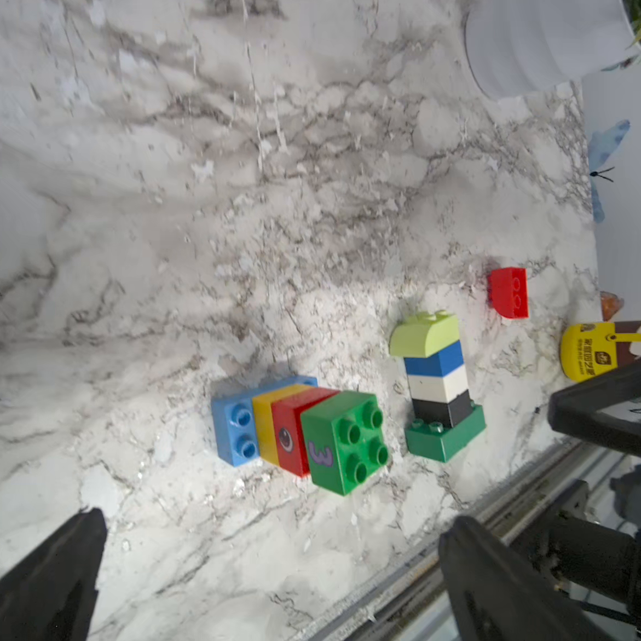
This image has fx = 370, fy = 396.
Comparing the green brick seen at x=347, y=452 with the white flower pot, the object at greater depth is the white flower pot.
